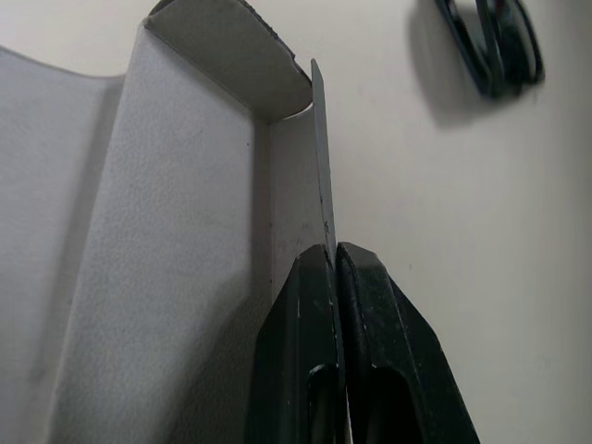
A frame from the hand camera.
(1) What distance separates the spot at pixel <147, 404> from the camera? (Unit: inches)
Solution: 2.9 inches
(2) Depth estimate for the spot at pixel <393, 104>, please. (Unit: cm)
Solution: 14.0 centimeters
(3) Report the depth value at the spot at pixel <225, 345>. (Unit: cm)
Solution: 8.9 centimeters
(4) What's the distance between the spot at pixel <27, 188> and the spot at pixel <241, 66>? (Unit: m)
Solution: 0.070 meters
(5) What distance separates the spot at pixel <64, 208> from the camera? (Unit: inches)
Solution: 3.6 inches
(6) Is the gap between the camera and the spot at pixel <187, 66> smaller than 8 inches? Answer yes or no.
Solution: Yes
